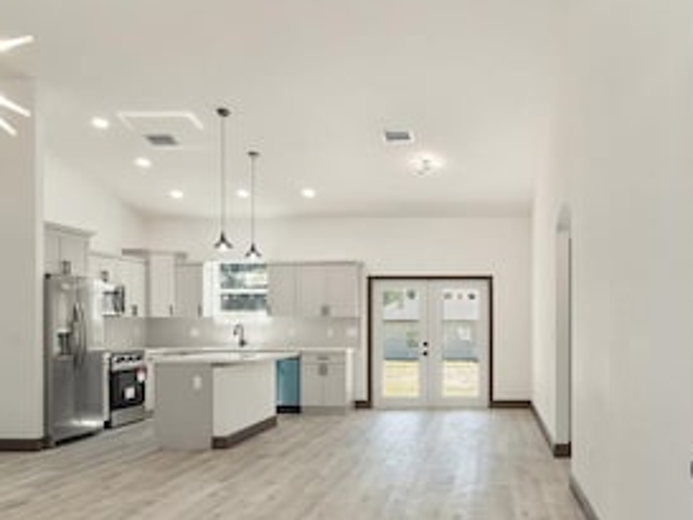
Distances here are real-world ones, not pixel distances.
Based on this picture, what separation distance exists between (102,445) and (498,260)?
20.2 feet

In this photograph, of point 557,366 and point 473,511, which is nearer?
point 473,511

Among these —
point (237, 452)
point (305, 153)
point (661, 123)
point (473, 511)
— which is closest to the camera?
point (661, 123)

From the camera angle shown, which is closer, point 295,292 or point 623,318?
point 623,318

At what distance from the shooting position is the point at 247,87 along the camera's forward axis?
26.2 feet

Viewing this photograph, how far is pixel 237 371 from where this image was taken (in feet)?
28.2

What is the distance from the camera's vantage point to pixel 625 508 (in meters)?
3.33

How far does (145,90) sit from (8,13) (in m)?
1.48

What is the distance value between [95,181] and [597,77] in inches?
337

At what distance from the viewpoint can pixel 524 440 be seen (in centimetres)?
830

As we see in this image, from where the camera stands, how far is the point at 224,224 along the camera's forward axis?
1243cm

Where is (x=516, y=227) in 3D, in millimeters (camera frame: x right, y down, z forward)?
(2595, -485, 11845)

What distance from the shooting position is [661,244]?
8.78 feet

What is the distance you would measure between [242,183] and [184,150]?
45.1 inches

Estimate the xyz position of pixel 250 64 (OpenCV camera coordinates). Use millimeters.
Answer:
(-801, -1707, 7479)

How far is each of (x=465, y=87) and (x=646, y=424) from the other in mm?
5154

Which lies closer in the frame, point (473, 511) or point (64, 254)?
point (473, 511)

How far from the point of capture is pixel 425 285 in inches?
475

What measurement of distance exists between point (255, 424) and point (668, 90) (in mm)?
7178

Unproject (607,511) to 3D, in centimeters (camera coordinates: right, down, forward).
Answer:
(134, 129, 383)

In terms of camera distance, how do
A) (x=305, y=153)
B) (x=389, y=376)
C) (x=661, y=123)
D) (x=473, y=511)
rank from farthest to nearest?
(x=389, y=376) → (x=305, y=153) → (x=473, y=511) → (x=661, y=123)

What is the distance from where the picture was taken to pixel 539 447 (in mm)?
7750

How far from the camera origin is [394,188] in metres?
11.0
